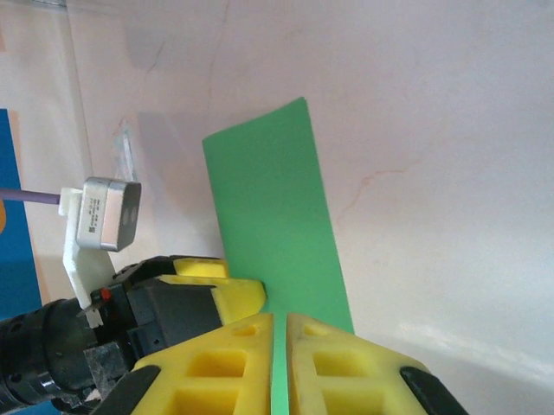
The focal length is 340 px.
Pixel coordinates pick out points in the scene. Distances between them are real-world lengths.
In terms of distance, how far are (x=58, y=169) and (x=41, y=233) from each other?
5.37 inches

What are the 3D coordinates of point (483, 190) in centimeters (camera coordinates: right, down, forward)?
(7.5, -0.6, 12.2)

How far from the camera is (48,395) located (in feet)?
0.653

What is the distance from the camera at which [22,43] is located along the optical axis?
69.2 cm

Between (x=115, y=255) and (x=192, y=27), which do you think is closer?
(x=192, y=27)

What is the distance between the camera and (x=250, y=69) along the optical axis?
22.3cm

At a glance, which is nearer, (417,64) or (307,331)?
(307,331)

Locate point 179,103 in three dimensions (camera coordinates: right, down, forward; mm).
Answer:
(-90, -98, 319)

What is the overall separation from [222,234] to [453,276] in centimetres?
19.1

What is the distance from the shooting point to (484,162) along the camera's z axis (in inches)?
4.74

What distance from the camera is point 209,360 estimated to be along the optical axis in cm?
7.2

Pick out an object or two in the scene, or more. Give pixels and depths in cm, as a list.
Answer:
- paper (273, 216): 22.7 cm

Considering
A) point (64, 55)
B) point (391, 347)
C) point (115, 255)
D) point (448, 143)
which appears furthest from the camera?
point (64, 55)

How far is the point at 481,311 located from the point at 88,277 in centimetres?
20.8

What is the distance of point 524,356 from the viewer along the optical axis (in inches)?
4.68

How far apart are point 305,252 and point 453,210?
0.093m

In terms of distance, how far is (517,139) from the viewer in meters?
0.111

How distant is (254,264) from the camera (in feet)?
0.835
